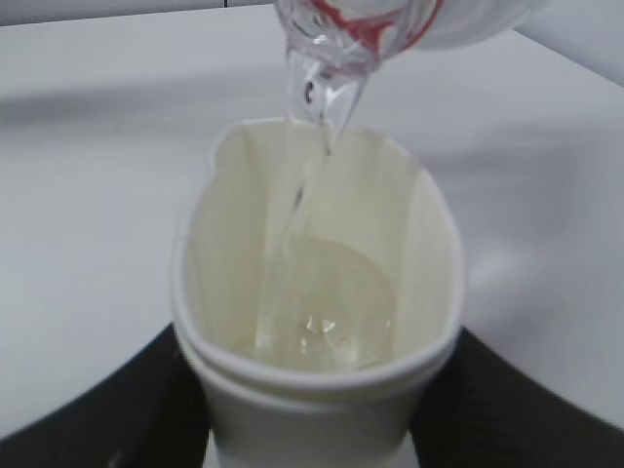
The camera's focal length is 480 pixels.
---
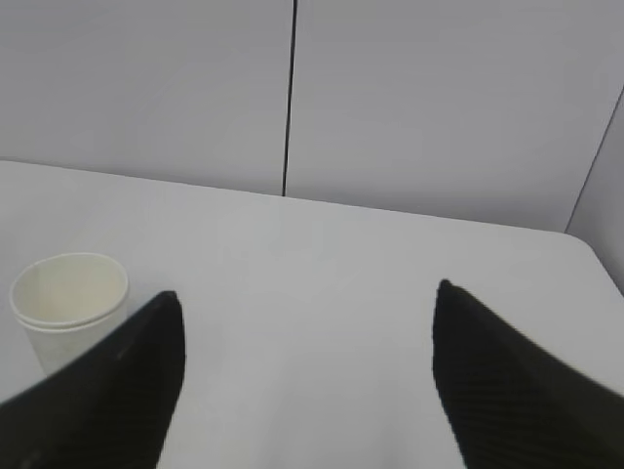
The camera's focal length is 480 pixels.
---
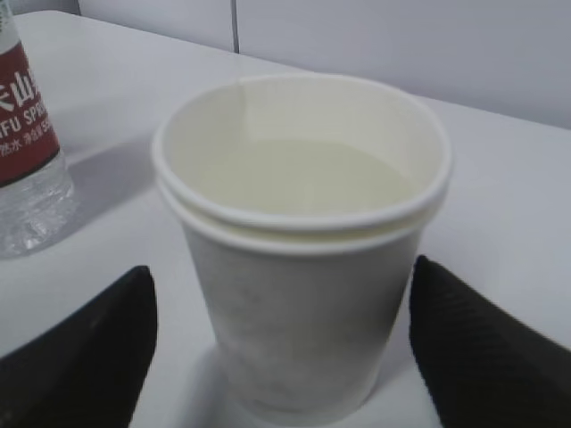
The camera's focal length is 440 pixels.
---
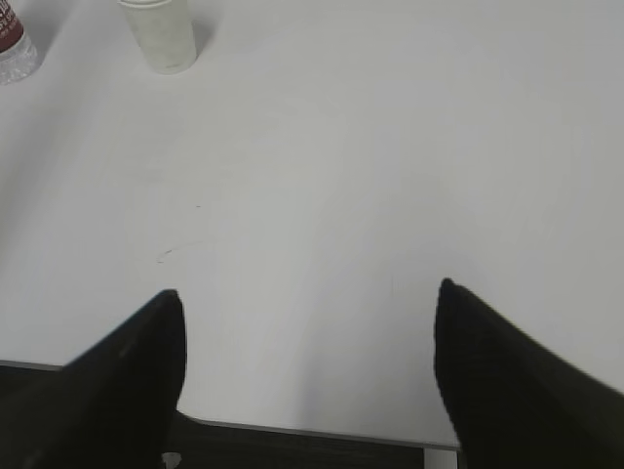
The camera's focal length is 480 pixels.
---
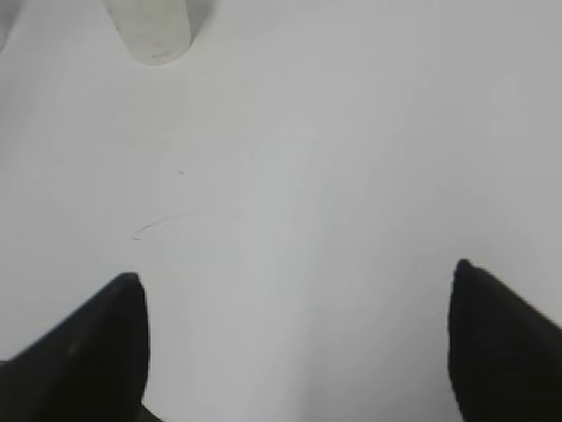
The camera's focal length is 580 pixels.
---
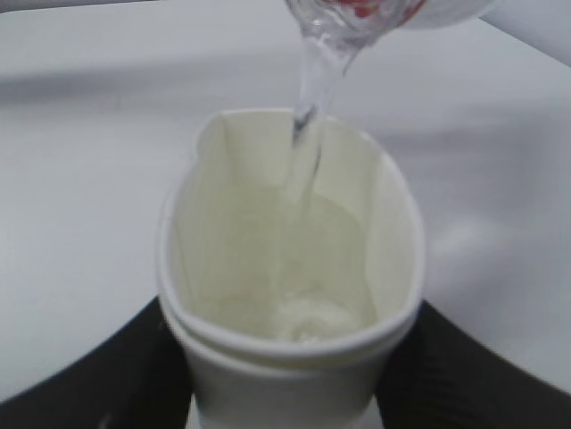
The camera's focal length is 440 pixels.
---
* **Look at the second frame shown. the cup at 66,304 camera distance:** 35.4 cm
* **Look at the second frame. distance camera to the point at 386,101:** 56.8 cm
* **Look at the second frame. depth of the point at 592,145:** 59.1 cm
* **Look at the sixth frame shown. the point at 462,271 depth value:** 23.0 cm
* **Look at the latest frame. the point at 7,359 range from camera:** 19.2 cm
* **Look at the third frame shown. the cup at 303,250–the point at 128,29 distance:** 55.7 cm
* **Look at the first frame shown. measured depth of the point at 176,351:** 8.8 cm
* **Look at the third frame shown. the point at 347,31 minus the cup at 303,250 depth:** 29.4 cm
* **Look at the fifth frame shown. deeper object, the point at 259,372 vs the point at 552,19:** the point at 552,19
